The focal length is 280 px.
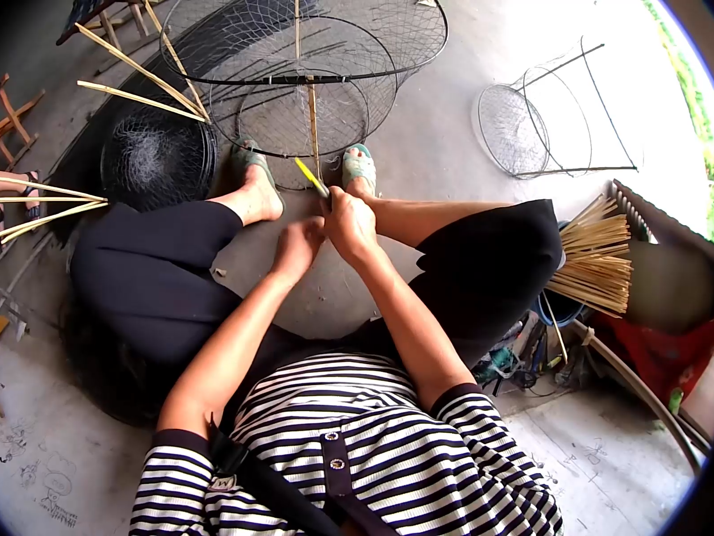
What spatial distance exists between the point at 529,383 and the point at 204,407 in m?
0.982

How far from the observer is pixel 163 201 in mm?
511

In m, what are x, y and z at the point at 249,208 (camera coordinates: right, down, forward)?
(-0.214, -0.120, 0.515)

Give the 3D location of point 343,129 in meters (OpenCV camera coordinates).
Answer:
(-0.028, -0.344, 0.621)

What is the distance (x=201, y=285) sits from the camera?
35.1 centimetres

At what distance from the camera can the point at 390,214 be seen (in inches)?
20.33

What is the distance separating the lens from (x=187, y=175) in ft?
1.621

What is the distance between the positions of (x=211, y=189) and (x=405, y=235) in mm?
466

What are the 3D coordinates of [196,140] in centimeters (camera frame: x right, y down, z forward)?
(-34.6, -28.4, 48.2)

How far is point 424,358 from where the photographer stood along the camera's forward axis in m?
0.323

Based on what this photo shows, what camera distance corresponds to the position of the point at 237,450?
20.6 centimetres

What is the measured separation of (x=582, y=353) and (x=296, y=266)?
115.7cm

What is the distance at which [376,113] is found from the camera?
2.060 feet

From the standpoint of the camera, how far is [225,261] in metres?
0.630

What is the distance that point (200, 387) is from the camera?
259 millimetres

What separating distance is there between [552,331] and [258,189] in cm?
108.9

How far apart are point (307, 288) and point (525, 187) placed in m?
0.769
